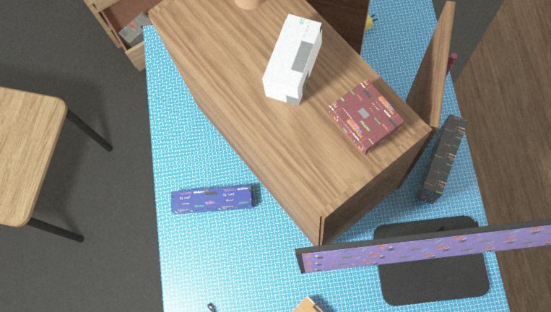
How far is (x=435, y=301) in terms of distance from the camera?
110.9cm

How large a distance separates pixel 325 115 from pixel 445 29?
23.7cm

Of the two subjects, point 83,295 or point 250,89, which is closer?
point 250,89

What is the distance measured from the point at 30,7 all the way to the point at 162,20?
6.134 ft

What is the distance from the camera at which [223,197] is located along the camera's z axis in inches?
46.31

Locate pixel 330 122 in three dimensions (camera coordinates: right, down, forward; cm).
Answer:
(8.3, -5.1, 82.0)

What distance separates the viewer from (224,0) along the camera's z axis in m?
0.894

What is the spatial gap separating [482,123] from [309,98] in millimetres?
1150

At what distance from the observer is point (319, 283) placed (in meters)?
1.144

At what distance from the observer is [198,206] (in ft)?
3.853

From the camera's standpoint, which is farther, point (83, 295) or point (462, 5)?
point (462, 5)

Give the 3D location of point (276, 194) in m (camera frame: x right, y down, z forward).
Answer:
(0.003, 0.078, 1.092)

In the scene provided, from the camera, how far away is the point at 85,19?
7.939 feet

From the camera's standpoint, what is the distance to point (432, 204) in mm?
1172

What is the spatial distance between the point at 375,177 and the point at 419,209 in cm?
41.7

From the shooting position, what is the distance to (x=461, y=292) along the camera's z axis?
1109 mm

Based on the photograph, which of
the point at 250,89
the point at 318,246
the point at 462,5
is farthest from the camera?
the point at 462,5
